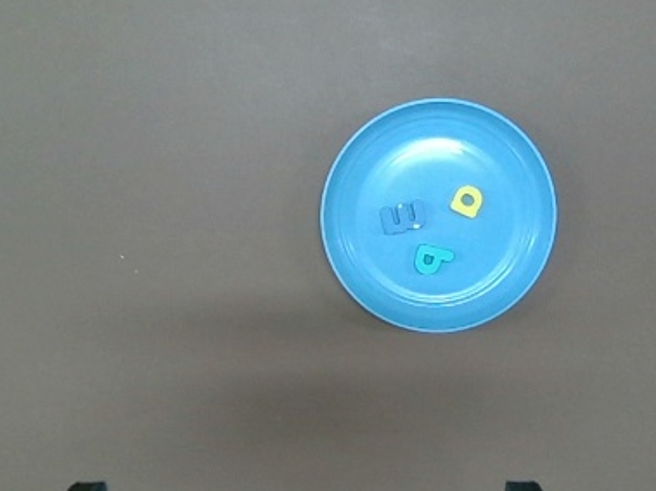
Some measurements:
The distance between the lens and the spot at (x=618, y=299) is 23.1 inches.
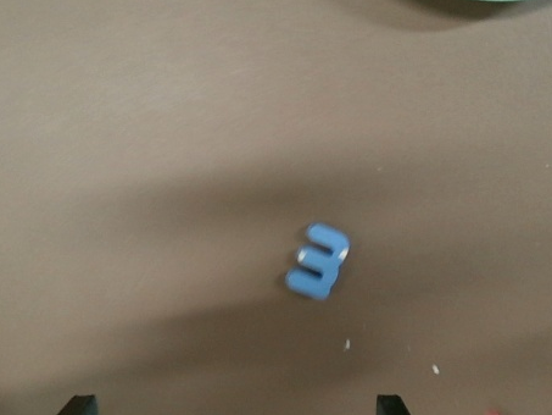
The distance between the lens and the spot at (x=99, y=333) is 9.6 inches.
